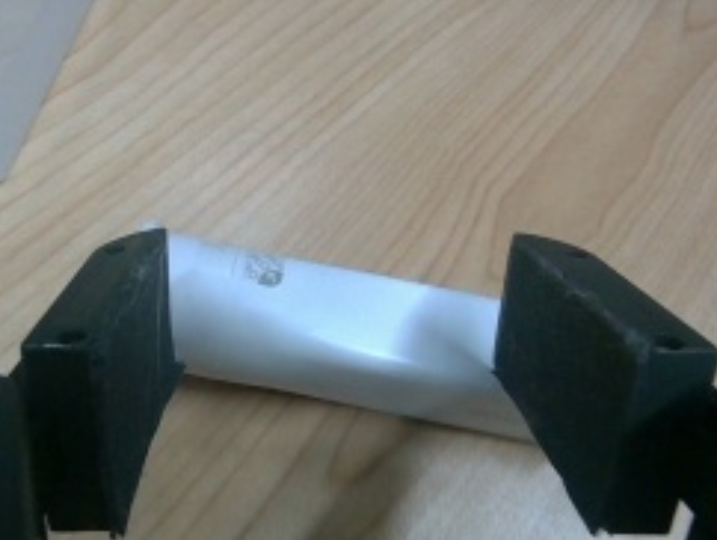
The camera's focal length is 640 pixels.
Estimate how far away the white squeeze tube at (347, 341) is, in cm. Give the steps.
True size ≈ 2.4 cm
Edge pixels: (336, 403), (361, 275)
Apparent size = √((361 − 336)² + (403 − 275)²) = 130 px
Distance = focal length × true size ÷ apparent size = 640 × 2.4 ÷ 130 = 11.8 cm
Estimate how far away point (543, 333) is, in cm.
8.7
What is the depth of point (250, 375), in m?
0.12
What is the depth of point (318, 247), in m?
0.14
